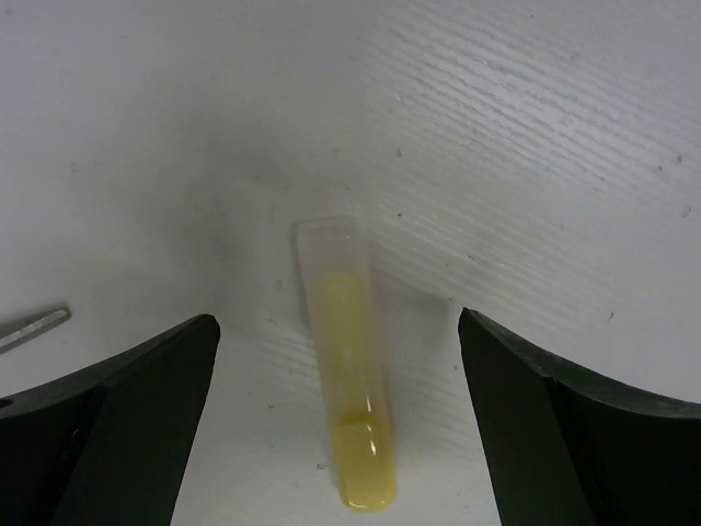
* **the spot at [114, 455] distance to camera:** 8.5 cm
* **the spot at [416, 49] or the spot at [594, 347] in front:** the spot at [416, 49]
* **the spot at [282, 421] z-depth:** 17.7 cm
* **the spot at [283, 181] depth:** 15.2 cm
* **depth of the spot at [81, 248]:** 16.1 cm
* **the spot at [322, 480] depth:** 18.4 cm
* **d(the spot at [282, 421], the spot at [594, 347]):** 12.6 cm
